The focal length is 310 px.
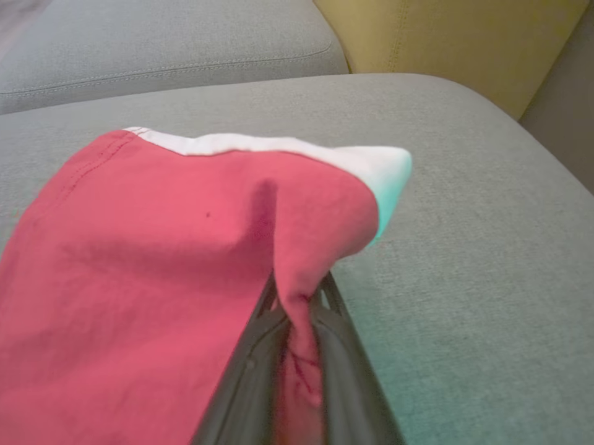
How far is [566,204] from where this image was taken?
22.5 cm

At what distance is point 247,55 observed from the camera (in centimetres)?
45.7

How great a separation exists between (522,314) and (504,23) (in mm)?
441

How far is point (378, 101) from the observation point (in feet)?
1.01

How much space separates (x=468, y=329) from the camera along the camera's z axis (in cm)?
15.4

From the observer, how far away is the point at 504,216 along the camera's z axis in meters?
0.21

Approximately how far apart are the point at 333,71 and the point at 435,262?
0.42 m

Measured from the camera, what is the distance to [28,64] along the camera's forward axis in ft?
1.42

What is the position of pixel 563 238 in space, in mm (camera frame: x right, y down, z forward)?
(179, 10, 200)

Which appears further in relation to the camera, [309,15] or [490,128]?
[309,15]

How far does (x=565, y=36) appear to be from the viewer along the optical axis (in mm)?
451

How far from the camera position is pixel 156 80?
0.44 metres

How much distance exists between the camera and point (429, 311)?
0.16m

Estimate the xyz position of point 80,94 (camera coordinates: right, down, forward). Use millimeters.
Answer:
(-301, -178, 428)

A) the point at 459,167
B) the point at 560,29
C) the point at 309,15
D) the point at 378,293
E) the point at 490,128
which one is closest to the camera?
the point at 378,293

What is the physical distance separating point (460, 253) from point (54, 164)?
291 mm

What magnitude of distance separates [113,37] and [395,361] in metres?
0.56

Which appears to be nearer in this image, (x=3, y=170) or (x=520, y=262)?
(x=520, y=262)

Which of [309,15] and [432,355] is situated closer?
[432,355]

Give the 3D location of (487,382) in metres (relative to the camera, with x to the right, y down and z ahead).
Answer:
(0.091, 0.076, 0.138)

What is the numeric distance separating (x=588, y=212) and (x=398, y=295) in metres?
0.18

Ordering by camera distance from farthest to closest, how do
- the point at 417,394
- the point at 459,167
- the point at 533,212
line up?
the point at 459,167
the point at 533,212
the point at 417,394

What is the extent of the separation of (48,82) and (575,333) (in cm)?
61.6
